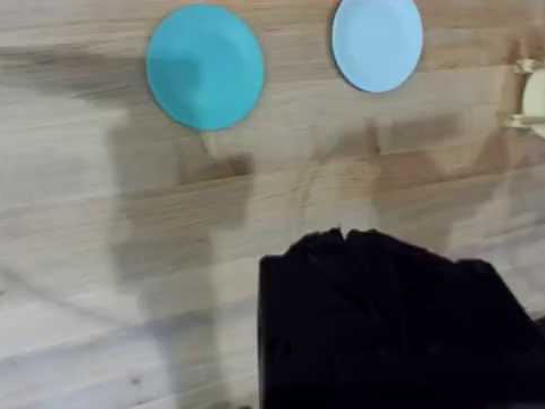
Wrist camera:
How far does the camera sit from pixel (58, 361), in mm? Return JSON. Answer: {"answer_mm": 396}
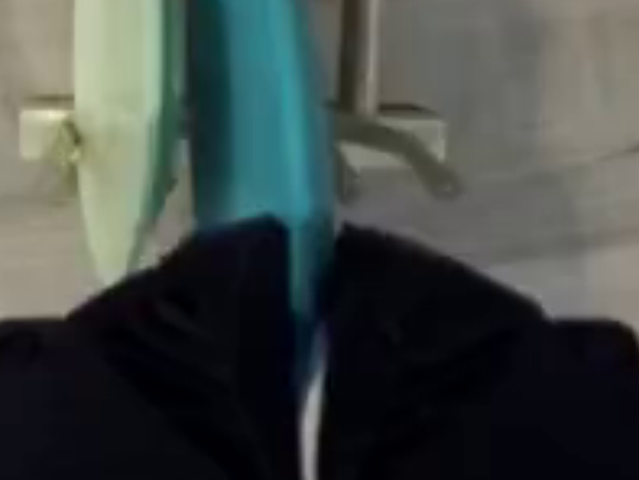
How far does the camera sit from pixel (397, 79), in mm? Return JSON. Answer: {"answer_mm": 364}
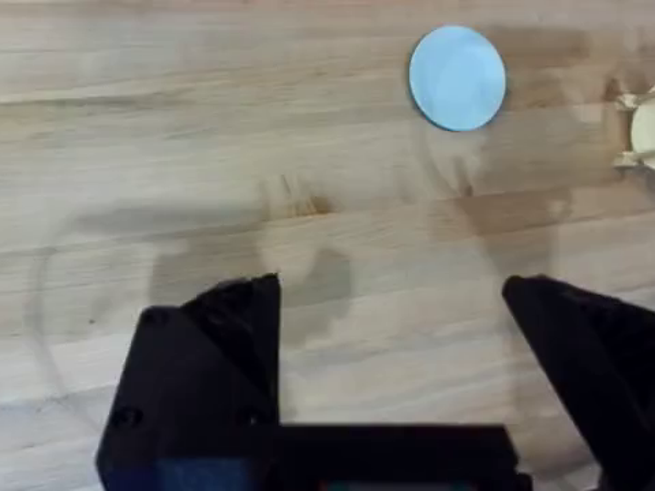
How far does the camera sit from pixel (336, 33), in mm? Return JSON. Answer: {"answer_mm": 529}
